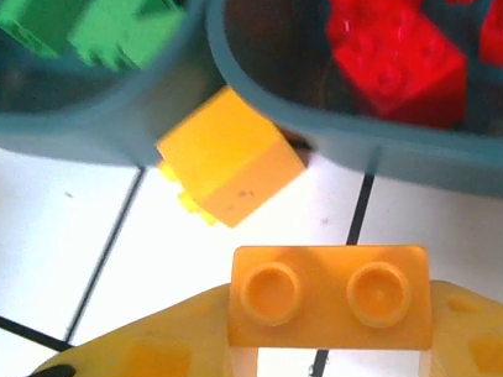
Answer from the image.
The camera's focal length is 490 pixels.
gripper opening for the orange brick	1.5 centimeters
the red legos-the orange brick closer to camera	The orange brick
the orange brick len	3.1 centimeters
